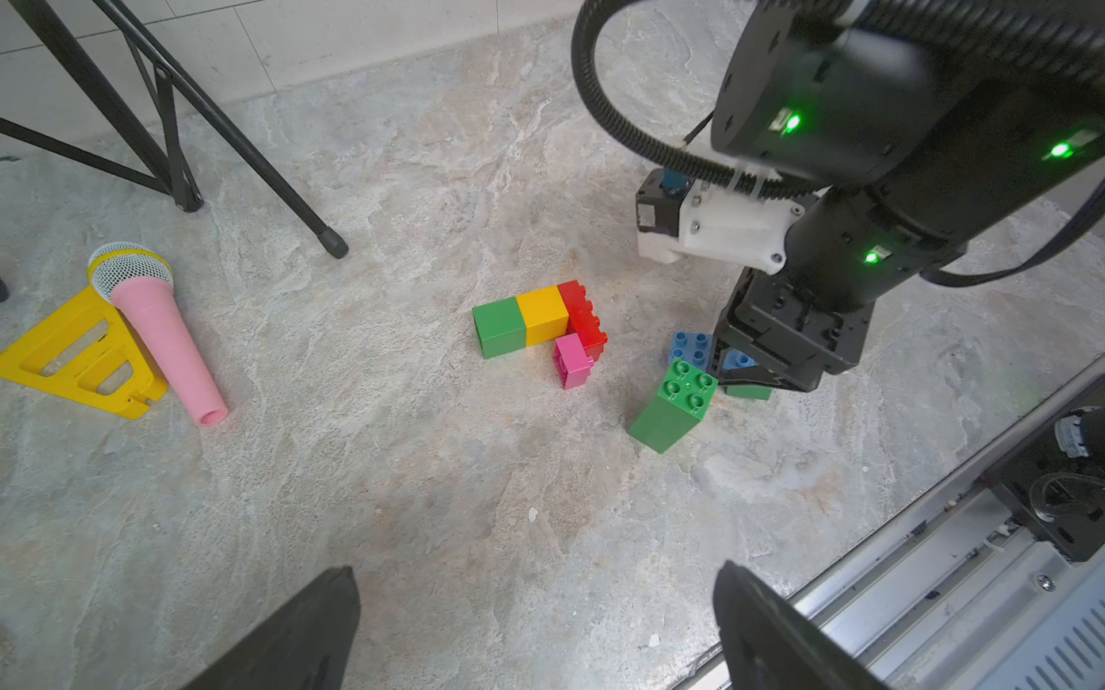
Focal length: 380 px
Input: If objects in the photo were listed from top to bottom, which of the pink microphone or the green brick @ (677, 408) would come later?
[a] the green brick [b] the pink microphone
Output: [a]
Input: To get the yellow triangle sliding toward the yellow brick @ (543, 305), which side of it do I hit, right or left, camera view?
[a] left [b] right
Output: [a]
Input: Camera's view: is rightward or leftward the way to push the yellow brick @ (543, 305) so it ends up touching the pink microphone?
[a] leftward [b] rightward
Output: [a]
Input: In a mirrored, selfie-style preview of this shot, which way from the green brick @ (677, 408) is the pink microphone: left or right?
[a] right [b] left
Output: [a]
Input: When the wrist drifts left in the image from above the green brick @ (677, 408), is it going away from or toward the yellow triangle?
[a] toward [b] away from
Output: [a]
